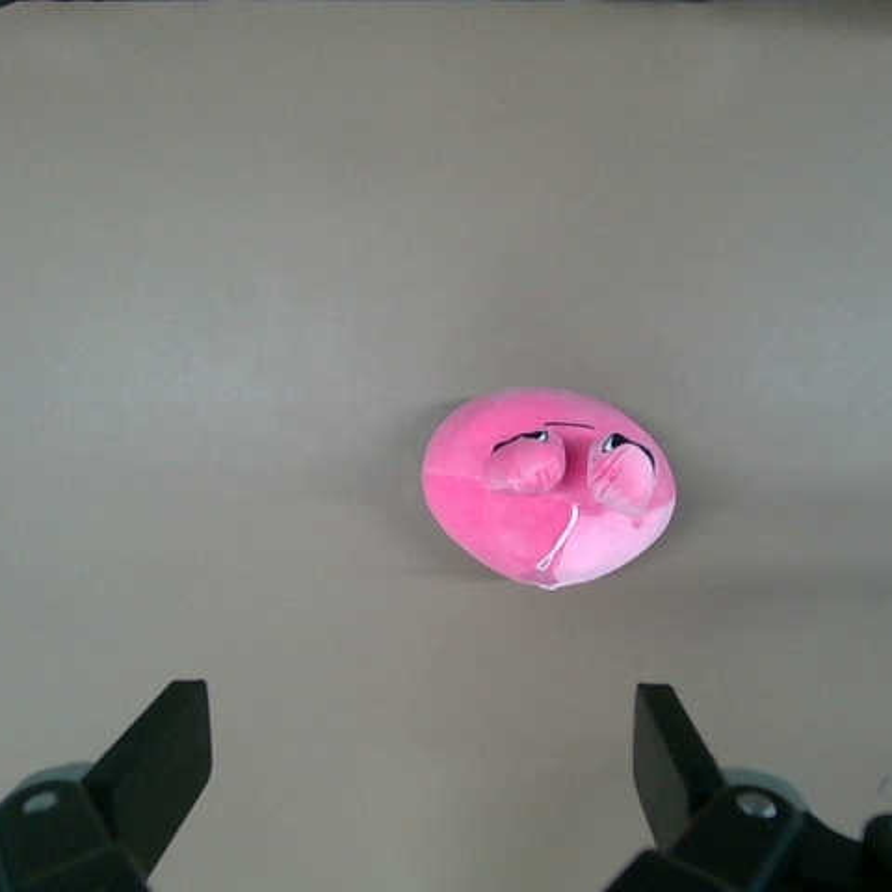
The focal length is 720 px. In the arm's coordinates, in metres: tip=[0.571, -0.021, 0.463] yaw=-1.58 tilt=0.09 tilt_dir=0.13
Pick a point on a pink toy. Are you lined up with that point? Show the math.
Pink toy: pixel (545, 482)
Spot straight below the gripper: (460, 536)
Offset right in the image ~ 0.056 m
Offset up in the image ~ 0.045 m
Image right, in the arm's axes = (cos(yaw), sin(yaw)) = (cos(-1.58), sin(-1.58)) = (-0.009, -1.000)
Image up, in the arm's axes = (-sin(yaw), cos(yaw)) = (1.000, -0.009)
Move = offset right * image right + offset up * image up = 0.056 * (-0.009, -1.000) + 0.045 * (1.000, -0.009) = (0.044, -0.056) m
Goal = tip + move = (0.571, -0.021) + (0.044, -0.056) = (0.615, -0.077) m
Distance to move = sqrt(0.044**2 + (-0.056)**2) = 0.071 m
Lined up (within 0.02 m)? 0.071 >= 0.02, so no
